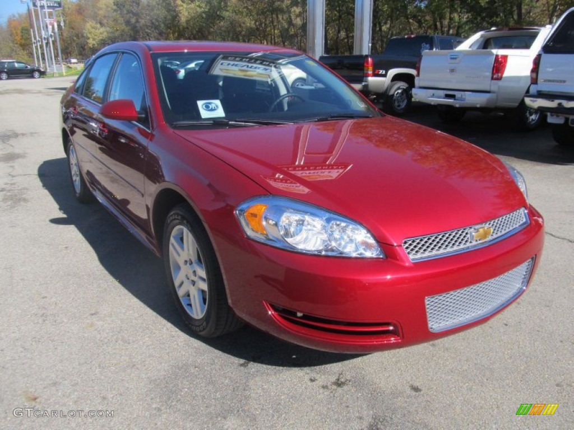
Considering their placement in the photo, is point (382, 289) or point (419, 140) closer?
point (382, 289)

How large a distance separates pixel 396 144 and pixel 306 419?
5.41 feet

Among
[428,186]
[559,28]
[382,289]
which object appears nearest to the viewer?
[382,289]

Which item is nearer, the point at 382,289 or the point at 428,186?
the point at 382,289

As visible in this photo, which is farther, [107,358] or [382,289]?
[107,358]

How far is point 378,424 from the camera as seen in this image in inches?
83.5

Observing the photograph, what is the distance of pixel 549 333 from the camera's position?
9.14 feet

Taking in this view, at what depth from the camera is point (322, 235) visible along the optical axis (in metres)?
2.10

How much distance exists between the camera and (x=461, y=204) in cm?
231

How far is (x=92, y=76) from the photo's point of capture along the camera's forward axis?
471cm

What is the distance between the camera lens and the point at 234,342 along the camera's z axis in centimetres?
273

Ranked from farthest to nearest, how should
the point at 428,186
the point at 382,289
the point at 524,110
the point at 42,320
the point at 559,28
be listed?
the point at 524,110, the point at 559,28, the point at 42,320, the point at 428,186, the point at 382,289

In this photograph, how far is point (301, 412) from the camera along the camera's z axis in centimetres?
220

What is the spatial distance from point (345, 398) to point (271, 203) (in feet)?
3.23

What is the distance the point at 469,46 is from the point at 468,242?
874cm

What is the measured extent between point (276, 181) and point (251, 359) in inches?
38.9

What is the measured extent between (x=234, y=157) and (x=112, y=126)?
1.56 m

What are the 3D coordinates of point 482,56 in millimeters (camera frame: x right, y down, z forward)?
(3254, -2639, 8062)

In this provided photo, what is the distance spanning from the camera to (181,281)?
281 cm

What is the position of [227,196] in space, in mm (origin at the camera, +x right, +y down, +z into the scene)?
(-281, -89, 2289)

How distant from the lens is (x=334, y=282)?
6.59 feet

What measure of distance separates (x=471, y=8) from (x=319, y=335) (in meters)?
17.6

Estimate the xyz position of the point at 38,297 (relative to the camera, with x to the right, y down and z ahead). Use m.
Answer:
(-1.69, 0.56, 3.30)
